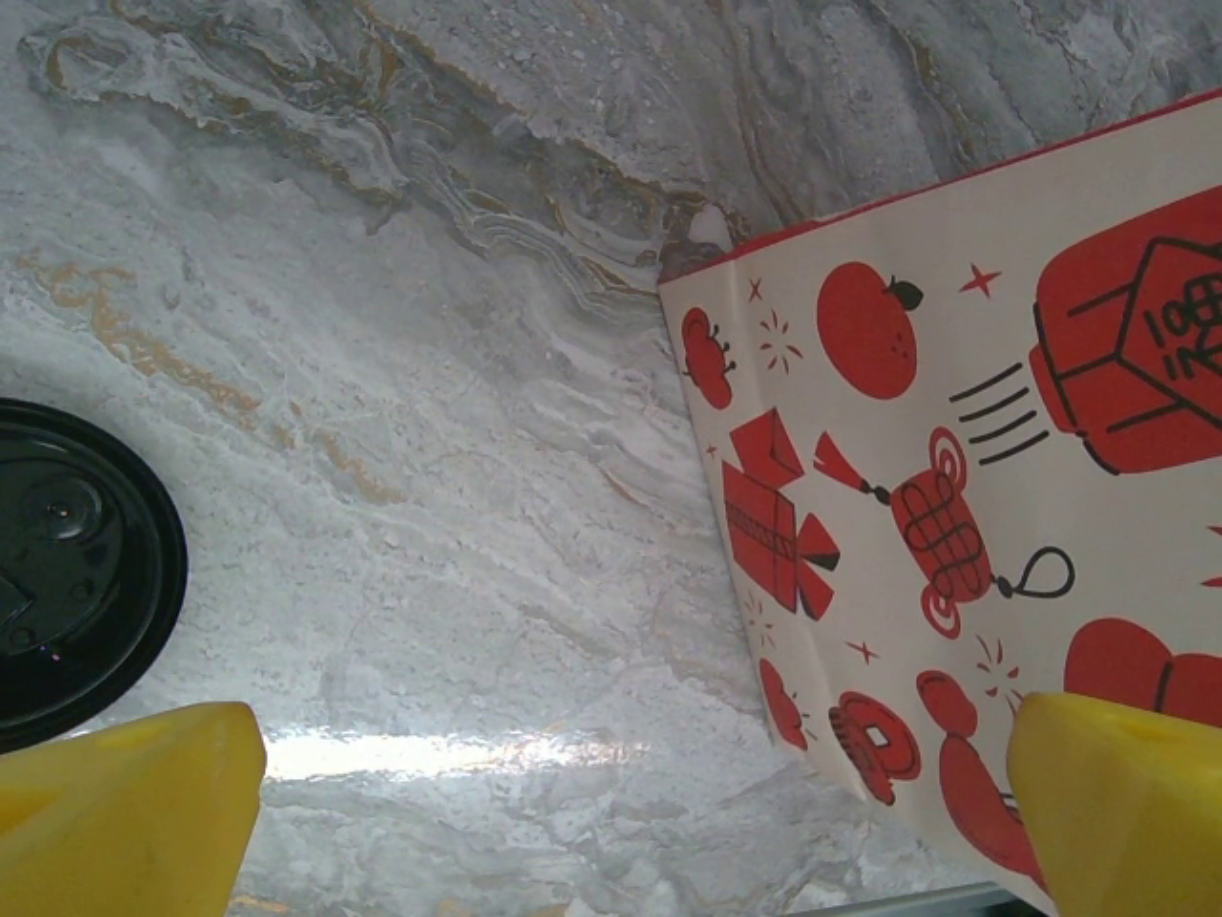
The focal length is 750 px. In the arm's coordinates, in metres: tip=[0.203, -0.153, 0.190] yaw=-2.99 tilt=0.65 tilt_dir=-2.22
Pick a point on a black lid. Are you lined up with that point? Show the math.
Black lid: at (90, 530)
Going straight down, the gripper lands at: (376, 559)
Error right in the picture ≈ -0.079 m
Error up in the picture ≈ 0.014 m
Picture right, in the arm's axes = (cos(yaw), sin(yaw)) = (cos(-2.99), sin(-2.99)) = (-0.989, -0.151)
Picture up, in the arm's axes = (-sin(yaw), cos(yaw)) = (0.151, -0.989)
Move = error right × picture right + error up × picture up = -0.079 × (-0.989, -0.151) + 0.014 × (0.151, -0.989) = (0.080, -0.002) m
Goal = tip + move = (0.203, -0.153) + (0.080, -0.002) = (0.283, -0.155) m
Distance to move = √(0.080² + (-0.002)²) = 0.080 m
Lined up (within 0.02 m)? 0.080 ≥ 0.02, so no
